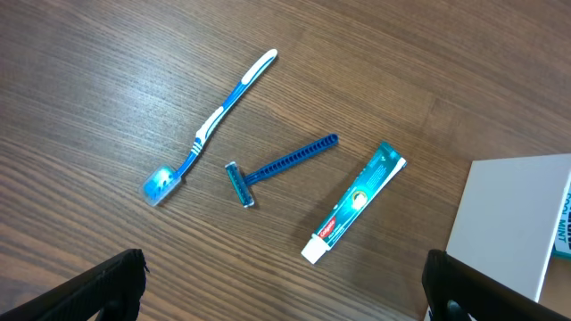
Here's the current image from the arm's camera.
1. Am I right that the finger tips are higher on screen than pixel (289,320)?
yes
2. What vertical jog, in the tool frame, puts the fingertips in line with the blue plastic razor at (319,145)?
1.6 in down
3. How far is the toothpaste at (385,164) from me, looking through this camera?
11.6 in
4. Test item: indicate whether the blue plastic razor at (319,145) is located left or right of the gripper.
right
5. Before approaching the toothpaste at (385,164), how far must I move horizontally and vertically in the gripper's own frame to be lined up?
4.0 in to the right, 2.4 in down
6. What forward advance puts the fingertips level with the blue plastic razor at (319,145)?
7.6 in
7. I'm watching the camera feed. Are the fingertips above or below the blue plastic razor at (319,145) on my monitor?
below
